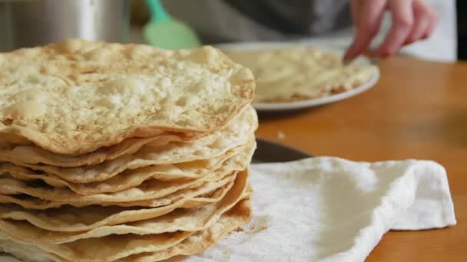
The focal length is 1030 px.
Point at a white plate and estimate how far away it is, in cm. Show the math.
Location: (309, 101)
Opposite edges: (215, 46), (365, 90)
Apparent size = sqrt((365 - 215)**2 + (90 - 46)**2) = 156 px
True size ~ 24.0 cm
Distance = focal length * true size / apparent size = 1030 * 24.0 / 156 = 158.5 cm
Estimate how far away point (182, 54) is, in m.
1.316
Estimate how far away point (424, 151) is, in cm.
144.9
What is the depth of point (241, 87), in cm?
121.8
